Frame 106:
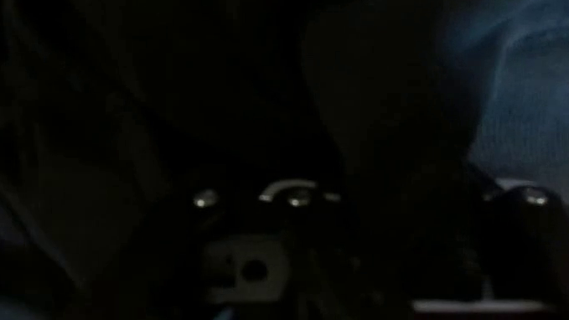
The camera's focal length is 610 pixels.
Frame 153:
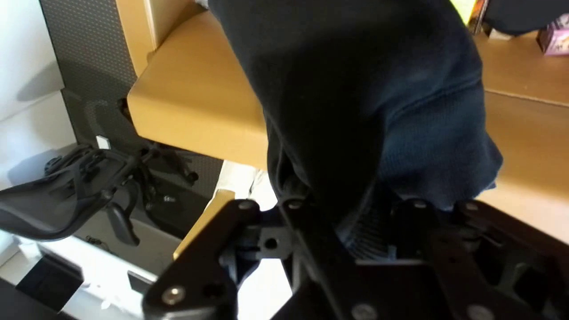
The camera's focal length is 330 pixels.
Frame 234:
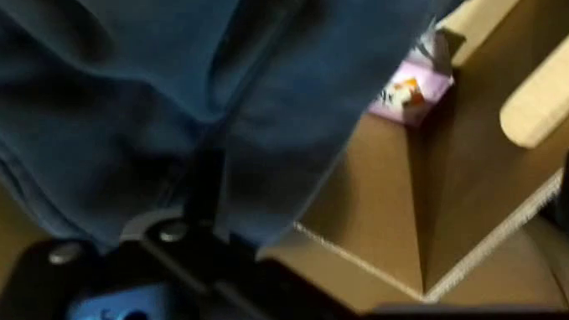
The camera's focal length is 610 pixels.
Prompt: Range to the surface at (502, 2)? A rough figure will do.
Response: Close to 0.54 m.

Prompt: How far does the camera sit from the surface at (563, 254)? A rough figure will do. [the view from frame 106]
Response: About 0.10 m.

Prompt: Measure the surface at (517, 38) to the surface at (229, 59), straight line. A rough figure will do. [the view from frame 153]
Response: The distance is about 0.70 m.

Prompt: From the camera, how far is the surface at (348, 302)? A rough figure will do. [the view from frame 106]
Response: I'd say 0.09 m.

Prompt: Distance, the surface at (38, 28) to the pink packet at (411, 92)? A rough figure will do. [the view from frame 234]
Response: It comes to 0.36 m.

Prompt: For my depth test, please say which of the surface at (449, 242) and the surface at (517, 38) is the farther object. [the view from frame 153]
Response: The surface at (517, 38) is deeper.

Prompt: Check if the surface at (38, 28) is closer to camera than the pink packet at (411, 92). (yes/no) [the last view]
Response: Yes

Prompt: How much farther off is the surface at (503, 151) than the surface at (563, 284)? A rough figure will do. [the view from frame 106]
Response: Looks like 0.06 m.

